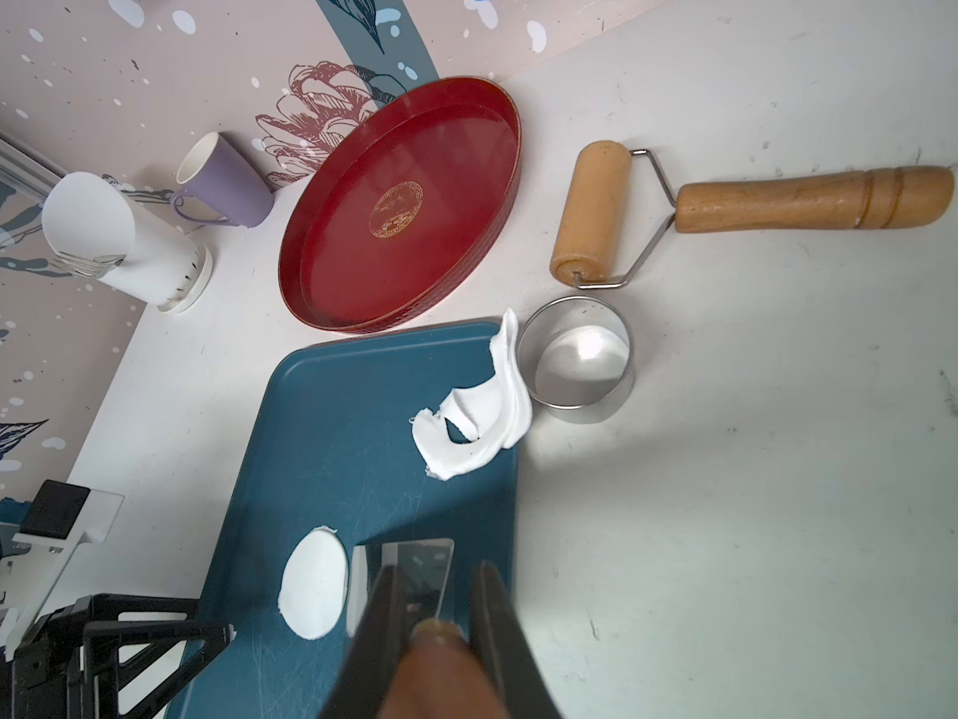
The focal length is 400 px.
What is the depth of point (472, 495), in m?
0.27
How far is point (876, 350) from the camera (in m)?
0.20
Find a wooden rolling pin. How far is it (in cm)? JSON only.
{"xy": [893, 198], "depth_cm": 20.1}
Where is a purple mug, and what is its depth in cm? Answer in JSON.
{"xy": [218, 178], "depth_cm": 53.2}
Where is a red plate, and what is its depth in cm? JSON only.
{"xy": [402, 211], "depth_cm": 43.6}
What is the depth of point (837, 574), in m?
0.18
